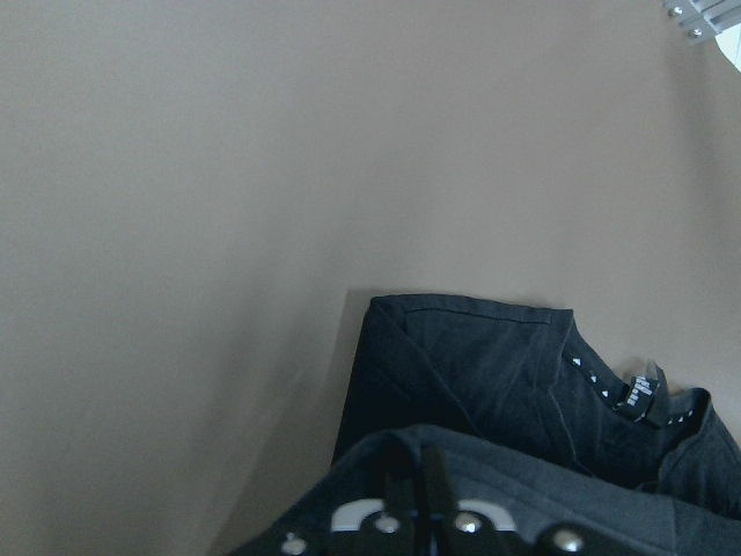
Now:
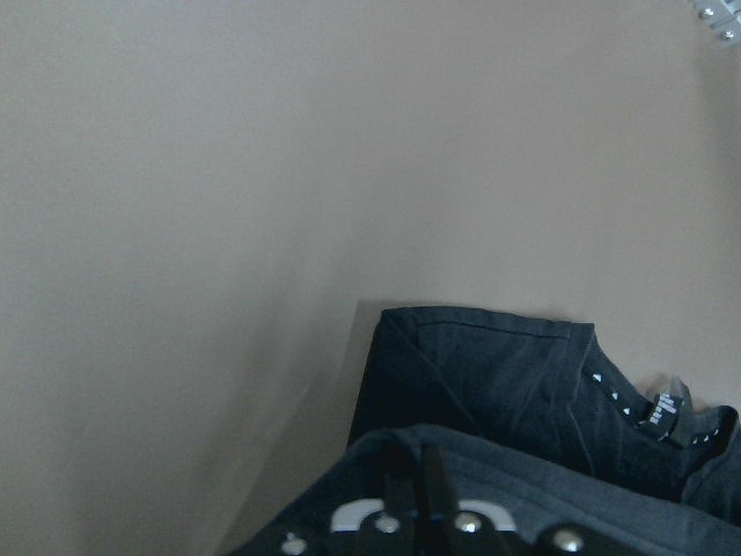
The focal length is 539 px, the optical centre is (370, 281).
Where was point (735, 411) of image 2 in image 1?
[708, 393]
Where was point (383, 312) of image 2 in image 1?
[372, 299]
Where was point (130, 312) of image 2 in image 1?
[126, 301]
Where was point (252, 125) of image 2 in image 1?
[242, 119]
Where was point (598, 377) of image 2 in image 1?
[577, 361]
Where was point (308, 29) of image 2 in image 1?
[294, 25]
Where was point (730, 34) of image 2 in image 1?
[697, 31]
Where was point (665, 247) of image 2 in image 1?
[639, 236]
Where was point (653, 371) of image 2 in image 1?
[629, 354]
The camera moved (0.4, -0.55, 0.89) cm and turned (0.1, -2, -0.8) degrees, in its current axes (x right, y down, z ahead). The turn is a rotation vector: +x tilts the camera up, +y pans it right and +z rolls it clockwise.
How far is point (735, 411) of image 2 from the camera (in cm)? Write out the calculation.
In image 1: (708, 393)
Lens distortion: small
With the camera's turn undone = (708, 393) rotated by (-0.1, 2, 0.8) degrees = (733, 402)
Parallax in y = 402 − 411 = -9 px, too small to triangulate
Depth ≈ 43.4 cm
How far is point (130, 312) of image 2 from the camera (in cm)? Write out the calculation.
In image 1: (126, 301)
Lens distortion: small
With the camera's turn undone = (126, 301) rotated by (-0.1, 2, 0.8) degrees = (148, 298)
Parallax in x = 148 − 130 = 18 px
Pixels from centre = 148 − 370 = -222 px
Depth = (focal length × move right − pixels from centre × move ahead) ÷ parallax = (539 × 0.4 − (-222) × 0.89) ÷ 18 = (215.6 − (-197.58)) ÷ 18 = 413.18 ÷ 18 = 23.0 cm
